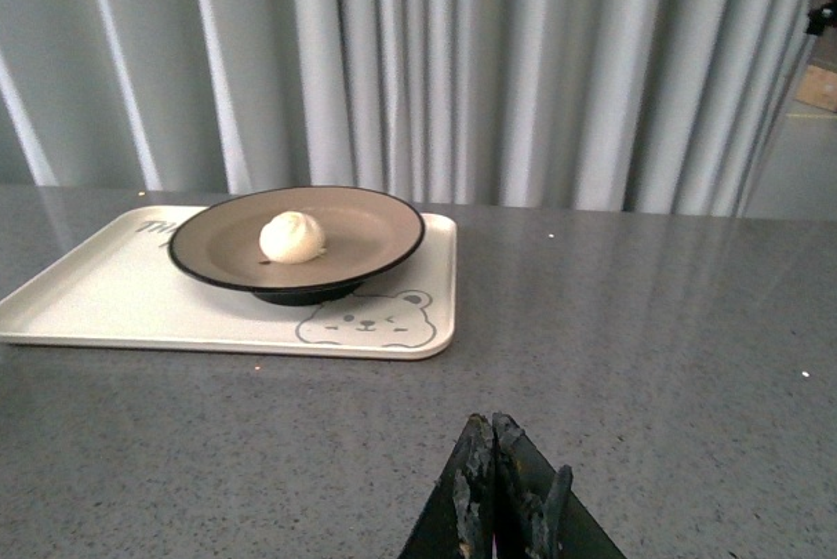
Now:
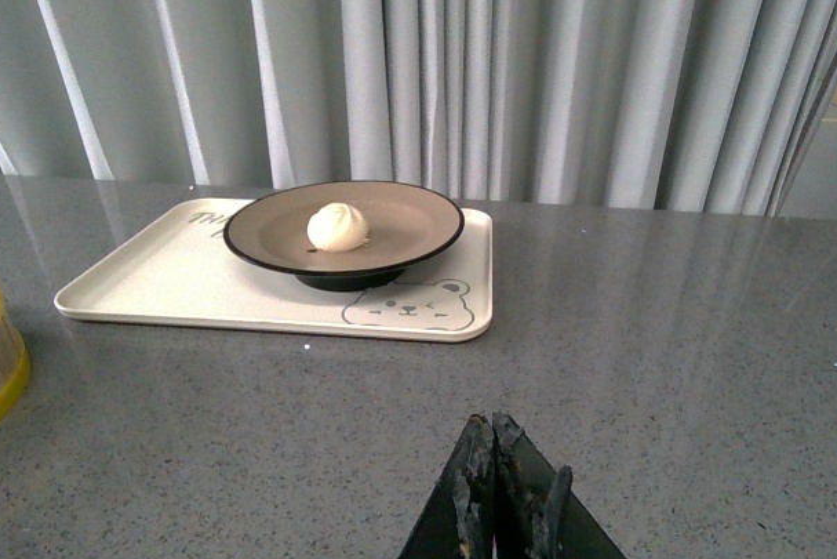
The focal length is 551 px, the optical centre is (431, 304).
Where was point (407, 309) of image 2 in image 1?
[365, 324]
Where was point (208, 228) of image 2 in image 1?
[157, 238]
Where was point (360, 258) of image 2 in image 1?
[316, 271]
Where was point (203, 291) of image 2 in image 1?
[148, 309]
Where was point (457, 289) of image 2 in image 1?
[418, 300]
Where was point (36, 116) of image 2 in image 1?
out of view
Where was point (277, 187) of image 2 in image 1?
[233, 191]
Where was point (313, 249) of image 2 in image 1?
[266, 260]
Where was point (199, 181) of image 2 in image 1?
[150, 186]
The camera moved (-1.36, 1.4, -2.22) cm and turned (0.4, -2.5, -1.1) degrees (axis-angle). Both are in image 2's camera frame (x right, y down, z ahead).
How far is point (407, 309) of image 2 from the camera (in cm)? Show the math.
Match in image 1: (365, 324)
Lens distortion: small
Corrected for the turn = (365, 324) rotated by (-0.4, 2.5, 1.1) degrees = (389, 327)
Shift in x = 389 - 407 = -18 px
Pixels from centre = 389 - 431 = -42 px
Depth = (focal length * move right - pixels from centre * move ahead) / shift = (551 * (-1.36) - (-42) * (-2.22)) / (-18) = (-749.36 - 93.24) / (-18) = -842.6 / (-18) = 46.8 cm
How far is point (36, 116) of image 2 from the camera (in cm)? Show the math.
Match in image 1: out of view, so can't triangulate
Depth ~ 75.4 cm
